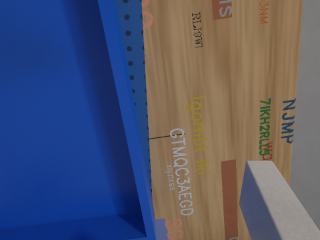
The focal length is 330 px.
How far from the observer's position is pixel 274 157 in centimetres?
26.1

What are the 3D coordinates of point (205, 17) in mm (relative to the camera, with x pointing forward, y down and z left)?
(205, -63, -28)

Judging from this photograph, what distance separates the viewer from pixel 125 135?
0.238 meters

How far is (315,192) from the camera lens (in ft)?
4.308

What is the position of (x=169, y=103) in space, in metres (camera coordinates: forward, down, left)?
(0.232, -0.012, -0.007)

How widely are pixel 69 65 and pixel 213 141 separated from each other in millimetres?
118

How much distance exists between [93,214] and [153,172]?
2.47 inches

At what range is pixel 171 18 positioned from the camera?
0.204 m

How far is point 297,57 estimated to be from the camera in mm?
222

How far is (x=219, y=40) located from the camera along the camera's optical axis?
213mm

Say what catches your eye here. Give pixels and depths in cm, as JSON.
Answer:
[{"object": "tray", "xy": [43, 117], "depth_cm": 22.7}]

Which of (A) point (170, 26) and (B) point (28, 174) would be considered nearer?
(A) point (170, 26)

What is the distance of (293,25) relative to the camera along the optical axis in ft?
0.693

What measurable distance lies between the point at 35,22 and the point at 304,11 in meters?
0.951

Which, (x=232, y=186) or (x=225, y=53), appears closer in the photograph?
(x=225, y=53)

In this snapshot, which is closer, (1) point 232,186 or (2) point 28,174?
(2) point 28,174

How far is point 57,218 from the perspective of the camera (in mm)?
273

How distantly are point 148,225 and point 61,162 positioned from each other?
80 millimetres
